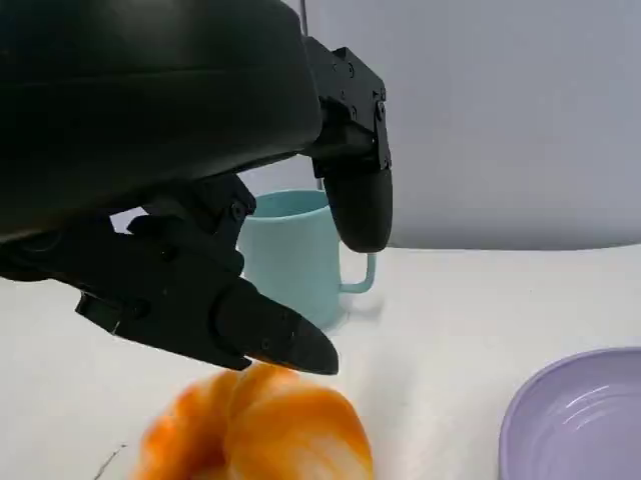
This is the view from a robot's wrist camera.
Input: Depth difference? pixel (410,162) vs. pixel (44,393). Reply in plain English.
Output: Pixel (410,162) is more remote from the camera than pixel (44,393) by 6.7 inches.
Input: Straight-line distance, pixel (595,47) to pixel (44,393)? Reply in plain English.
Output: The segment joining pixel (595,47) and pixel (44,393) has a length of 20.9 inches.
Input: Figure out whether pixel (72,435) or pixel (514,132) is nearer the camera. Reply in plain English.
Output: Comparing pixel (514,132) with pixel (72,435), the nearer to the camera is pixel (72,435).
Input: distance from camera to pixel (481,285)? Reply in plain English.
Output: From the look of it, pixel (481,285) is 14.3 inches from the camera.
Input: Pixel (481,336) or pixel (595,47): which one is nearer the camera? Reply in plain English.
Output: Of pixel (481,336) and pixel (595,47), nearest the camera position is pixel (481,336).
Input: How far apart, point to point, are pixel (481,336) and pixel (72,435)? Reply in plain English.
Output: The estimated distance from pixel (72,435) to pixel (481,336) is 10.8 inches.
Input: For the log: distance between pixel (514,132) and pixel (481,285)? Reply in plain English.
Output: Measured in 3D, the distance from pixel (514,132) to pixel (481,285) is 6.5 inches.
